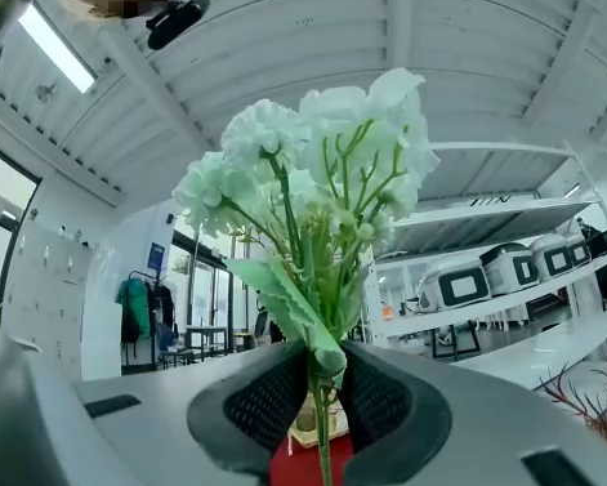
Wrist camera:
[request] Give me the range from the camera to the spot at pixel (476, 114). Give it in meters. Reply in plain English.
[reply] The z-distance from the camera to the spot at pixel (476, 114) is 1.408 meters.
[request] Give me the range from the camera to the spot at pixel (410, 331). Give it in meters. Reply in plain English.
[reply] The z-distance from the camera to the spot at pixel (410, 331) is 0.590 meters.
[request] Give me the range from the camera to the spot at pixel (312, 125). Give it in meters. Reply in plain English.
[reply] The z-distance from the camera to the spot at pixel (312, 125) is 0.099 meters.
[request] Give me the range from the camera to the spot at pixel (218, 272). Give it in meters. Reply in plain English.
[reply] The z-distance from the camera to the spot at pixel (218, 272) is 5.185 meters.
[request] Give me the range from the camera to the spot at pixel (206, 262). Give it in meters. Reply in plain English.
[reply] The z-distance from the camera to the spot at pixel (206, 262) is 4.826 meters.
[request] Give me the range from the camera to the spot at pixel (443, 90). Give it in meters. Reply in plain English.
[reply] The z-distance from the camera to the spot at pixel (443, 90) is 1.278 meters.
